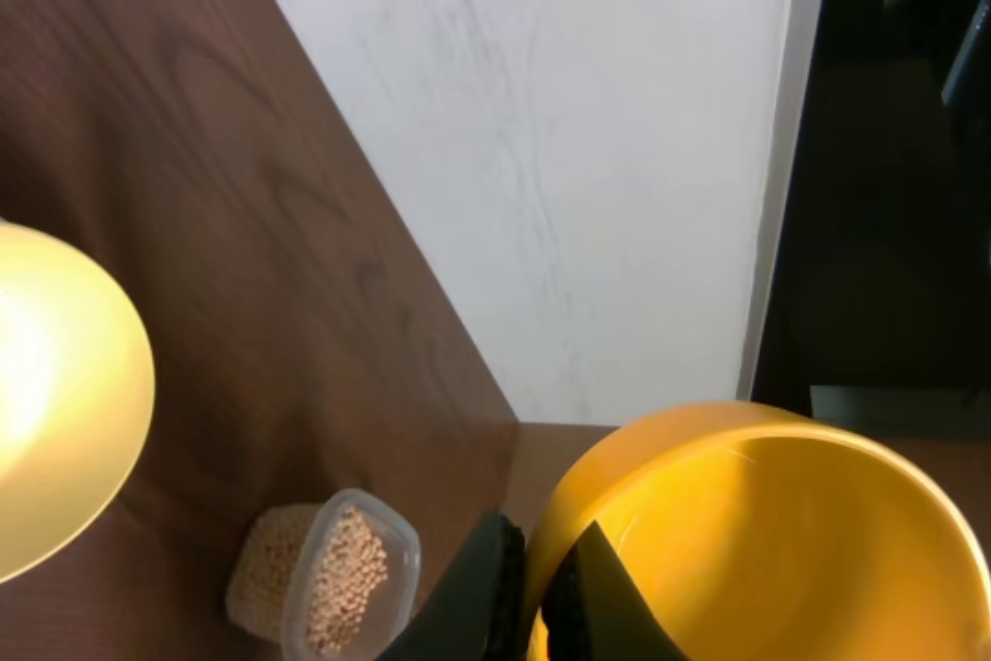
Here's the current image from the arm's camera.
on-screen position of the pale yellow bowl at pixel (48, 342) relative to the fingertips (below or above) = above
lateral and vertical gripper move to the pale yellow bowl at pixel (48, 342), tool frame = 7.6 in left, 1.4 in down
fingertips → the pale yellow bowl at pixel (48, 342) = 9.4 in
